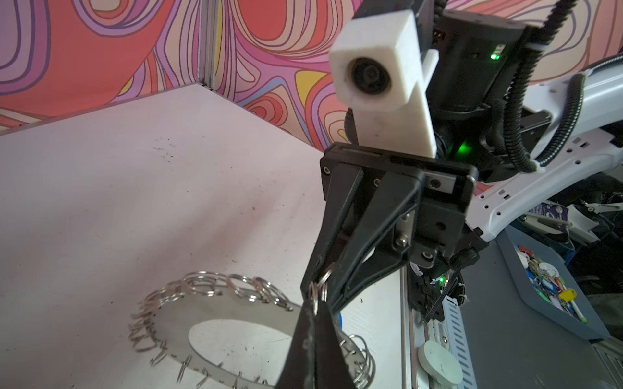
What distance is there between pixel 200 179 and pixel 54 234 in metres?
0.20

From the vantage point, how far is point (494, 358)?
0.39m

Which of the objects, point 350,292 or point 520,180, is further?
point 520,180

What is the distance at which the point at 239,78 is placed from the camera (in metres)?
0.72

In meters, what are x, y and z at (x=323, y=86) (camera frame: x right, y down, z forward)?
(0.031, -0.289, 0.644)

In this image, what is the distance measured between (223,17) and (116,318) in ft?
2.37

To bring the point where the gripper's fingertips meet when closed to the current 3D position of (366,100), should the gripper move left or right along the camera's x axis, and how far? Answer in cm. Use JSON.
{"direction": "right", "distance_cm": 2.6}

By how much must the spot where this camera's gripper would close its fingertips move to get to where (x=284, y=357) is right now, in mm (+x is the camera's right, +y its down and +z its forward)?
(-37, 149, 185)

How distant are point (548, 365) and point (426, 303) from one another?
0.900ft

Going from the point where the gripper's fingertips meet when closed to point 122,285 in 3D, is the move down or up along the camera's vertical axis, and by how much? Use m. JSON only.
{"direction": "down", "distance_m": 0.058}

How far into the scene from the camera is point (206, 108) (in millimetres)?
603

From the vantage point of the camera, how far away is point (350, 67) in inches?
3.75

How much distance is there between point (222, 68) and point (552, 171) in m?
0.84

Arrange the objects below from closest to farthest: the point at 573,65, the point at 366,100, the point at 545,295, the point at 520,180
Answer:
1. the point at 366,100
2. the point at 520,180
3. the point at 573,65
4. the point at 545,295

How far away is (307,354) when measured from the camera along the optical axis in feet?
0.22

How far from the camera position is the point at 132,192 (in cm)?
35.8

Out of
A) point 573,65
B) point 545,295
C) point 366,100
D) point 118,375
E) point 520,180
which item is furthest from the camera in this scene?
point 545,295

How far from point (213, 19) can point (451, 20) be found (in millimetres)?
728

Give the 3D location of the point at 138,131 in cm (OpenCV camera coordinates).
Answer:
(-36.5, -11.5, 45.3)

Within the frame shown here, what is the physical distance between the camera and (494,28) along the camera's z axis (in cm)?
13.6

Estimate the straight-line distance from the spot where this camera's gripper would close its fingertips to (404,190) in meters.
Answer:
0.08

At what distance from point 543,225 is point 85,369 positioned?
3.562 feet

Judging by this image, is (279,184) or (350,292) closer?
(350,292)

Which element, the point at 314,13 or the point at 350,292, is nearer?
the point at 350,292

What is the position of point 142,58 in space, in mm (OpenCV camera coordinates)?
(-416, -302, 530)

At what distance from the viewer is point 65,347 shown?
0.718ft

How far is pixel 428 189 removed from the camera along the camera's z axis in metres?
0.14
